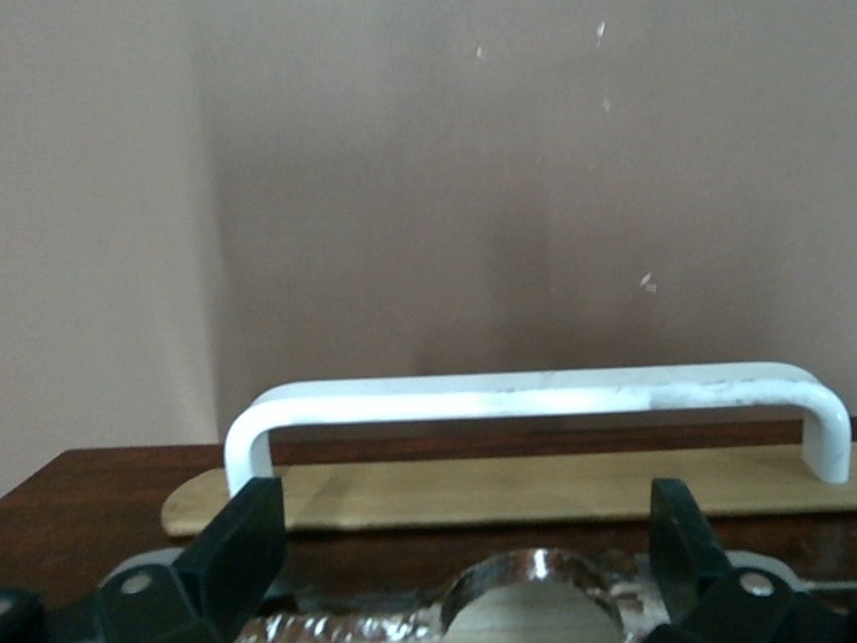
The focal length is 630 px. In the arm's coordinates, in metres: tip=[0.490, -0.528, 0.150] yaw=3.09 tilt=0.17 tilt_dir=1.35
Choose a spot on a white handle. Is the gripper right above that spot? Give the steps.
White handle: at (724, 384)
Spot straight below the gripper: (494, 318)
Error right in the picture ≈ 0.071 m
Error up in the picture ≈ 0.028 m, ignoring height (the point only appears below the landing spot because of the viewpoint)
Picture right, in the arm's axes = (cos(yaw), sin(yaw)) = (cos(3.09), sin(3.09)) = (-0.999, 0.052)
Picture up, in the arm's axes = (-sin(yaw), cos(yaw)) = (-0.052, -0.999)
Move = error right × picture right + error up × picture up = 0.071 × (-0.999, 0.052) + 0.028 × (-0.052, -0.999) = (-0.072, -0.024) m
New position = tip + move = (0.490, -0.528) + (-0.072, -0.024) = (0.418, -0.552) m
Distance to move = √((-0.072)² + (-0.024)²) = 0.076 m
Lined up (within 0.02 m)? 0.076 ≥ 0.02, so no
